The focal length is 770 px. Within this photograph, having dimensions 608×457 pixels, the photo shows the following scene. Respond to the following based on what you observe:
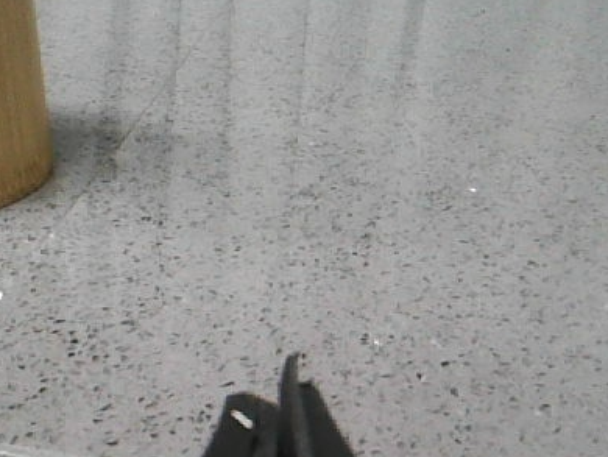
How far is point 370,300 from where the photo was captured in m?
0.244

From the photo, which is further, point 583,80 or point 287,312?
point 583,80

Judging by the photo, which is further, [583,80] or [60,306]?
[583,80]

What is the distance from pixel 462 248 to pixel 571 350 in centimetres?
5.7

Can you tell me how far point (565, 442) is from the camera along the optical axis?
0.199m

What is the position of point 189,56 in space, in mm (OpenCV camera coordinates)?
(-64, -95, 426)

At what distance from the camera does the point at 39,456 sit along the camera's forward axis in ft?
0.594

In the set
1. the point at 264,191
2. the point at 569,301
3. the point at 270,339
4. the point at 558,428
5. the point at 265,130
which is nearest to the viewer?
the point at 558,428

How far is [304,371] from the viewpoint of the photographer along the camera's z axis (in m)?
0.213

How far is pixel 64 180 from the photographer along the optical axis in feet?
0.973

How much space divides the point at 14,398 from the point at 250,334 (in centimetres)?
6.7

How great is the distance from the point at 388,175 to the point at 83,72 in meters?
0.178

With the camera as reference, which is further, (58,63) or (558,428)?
(58,63)

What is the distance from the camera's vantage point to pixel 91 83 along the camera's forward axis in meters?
0.384

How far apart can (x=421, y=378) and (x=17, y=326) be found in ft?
0.384

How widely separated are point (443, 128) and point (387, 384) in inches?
7.16

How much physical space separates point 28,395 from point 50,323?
0.030 m

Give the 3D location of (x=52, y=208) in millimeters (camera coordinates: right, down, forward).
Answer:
(-92, -7, 278)

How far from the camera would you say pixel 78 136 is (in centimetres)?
33.0

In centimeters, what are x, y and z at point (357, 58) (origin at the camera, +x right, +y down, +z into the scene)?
(3.0, -9.7, 44.1)

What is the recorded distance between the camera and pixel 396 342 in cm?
22.8

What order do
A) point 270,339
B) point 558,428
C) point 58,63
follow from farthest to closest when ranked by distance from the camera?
point 58,63, point 270,339, point 558,428

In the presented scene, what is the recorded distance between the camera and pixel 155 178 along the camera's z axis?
303 mm
